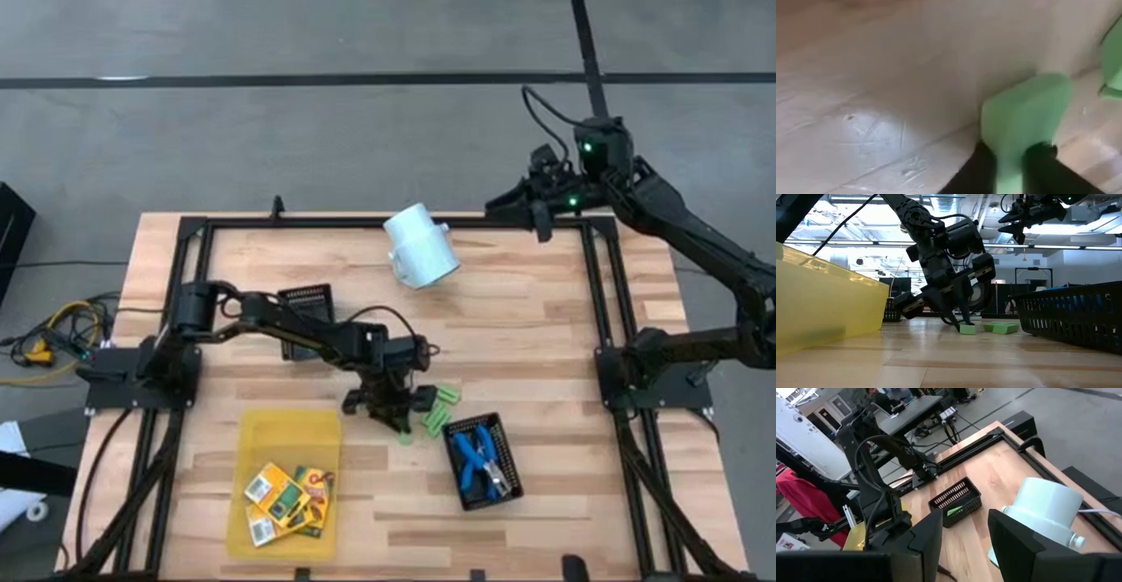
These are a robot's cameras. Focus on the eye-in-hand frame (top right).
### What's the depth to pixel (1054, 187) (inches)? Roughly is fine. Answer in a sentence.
The distance between the camera and pixel (1054, 187) comes out to 3 inches.

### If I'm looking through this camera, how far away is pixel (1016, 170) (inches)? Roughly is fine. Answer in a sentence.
From the look of it, pixel (1016, 170) is 4 inches from the camera.

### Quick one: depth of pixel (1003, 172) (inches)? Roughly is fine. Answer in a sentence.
The range from the camera to pixel (1003, 172) is 4 inches.

